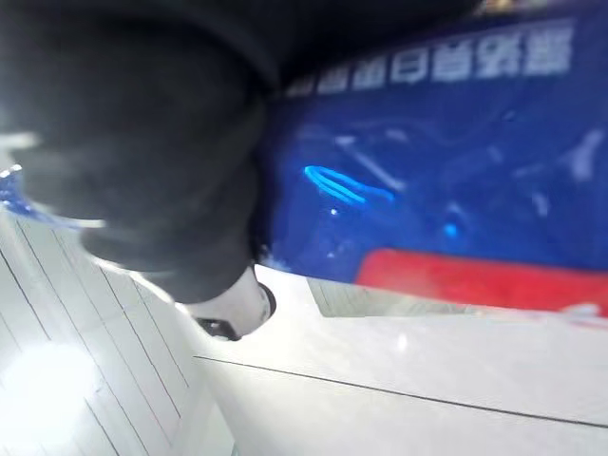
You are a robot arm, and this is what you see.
What's the distance to the surface at (357, 161) from the camera position? Round it. 6 cm
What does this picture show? A blurry close-up of a shiny blue package with white characters and a red area, next to a dark, sleeve-like shape with a white end, against pale surfaces.
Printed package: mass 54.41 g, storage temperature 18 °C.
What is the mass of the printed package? 54.41 g
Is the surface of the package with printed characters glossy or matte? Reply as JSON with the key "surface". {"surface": "glossy"}
is the surface at (521, 98) further away than 7 cm from cam
(yes/no) no
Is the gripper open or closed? It can't be told from this photo, because the gripper's jaws aren't clearly visible.
How far away does the surface at (238, 236) sit from the point where this was shot? Round it. 8 cm
